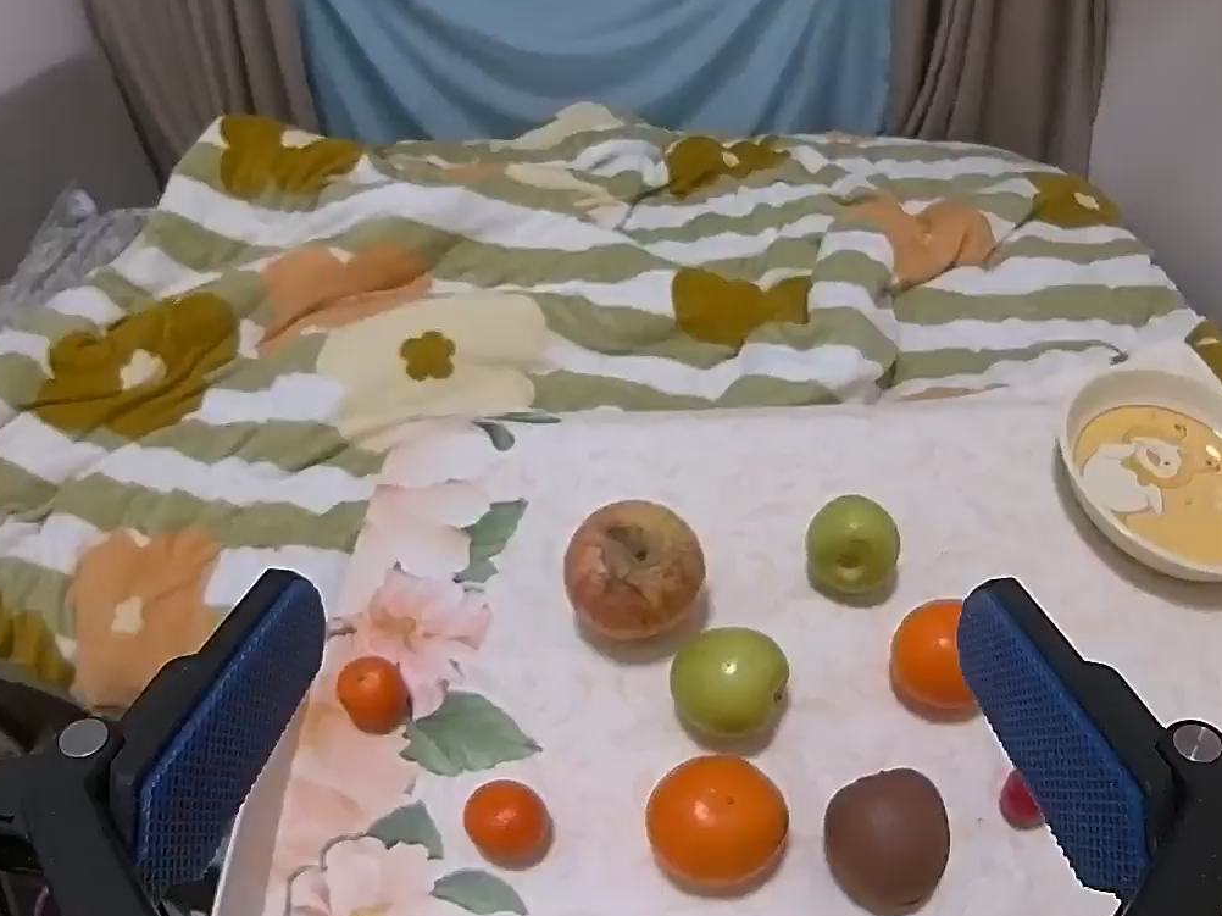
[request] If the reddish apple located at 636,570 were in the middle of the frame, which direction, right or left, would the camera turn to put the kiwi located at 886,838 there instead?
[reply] right
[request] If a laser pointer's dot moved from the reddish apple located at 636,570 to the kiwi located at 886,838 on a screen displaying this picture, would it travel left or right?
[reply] right
